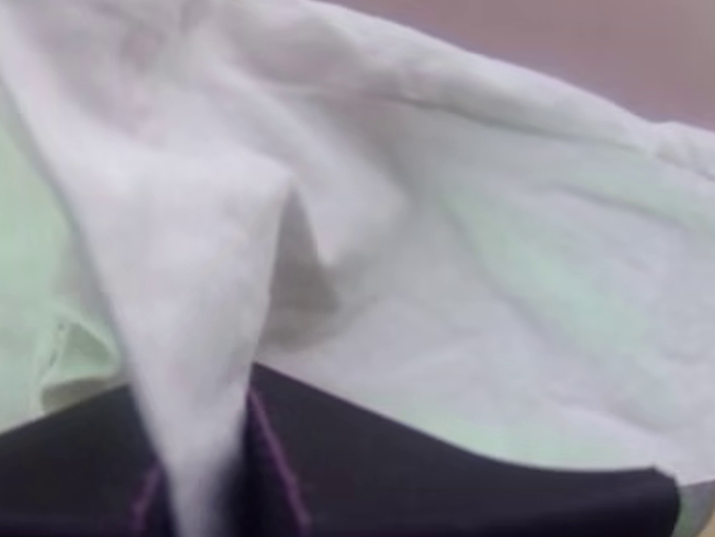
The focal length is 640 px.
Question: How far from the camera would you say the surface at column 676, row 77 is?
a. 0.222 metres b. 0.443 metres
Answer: a. 0.222 metres

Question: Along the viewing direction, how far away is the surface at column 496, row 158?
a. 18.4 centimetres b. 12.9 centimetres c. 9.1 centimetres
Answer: a. 18.4 centimetres

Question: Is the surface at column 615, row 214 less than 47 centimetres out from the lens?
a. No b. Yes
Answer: b. Yes

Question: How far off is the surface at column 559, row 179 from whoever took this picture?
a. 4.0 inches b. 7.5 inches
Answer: b. 7.5 inches

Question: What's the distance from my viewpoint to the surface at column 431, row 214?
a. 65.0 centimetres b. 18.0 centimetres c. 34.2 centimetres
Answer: b. 18.0 centimetres

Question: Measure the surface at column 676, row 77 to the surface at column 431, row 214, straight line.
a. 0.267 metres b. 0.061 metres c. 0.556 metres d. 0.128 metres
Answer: d. 0.128 metres

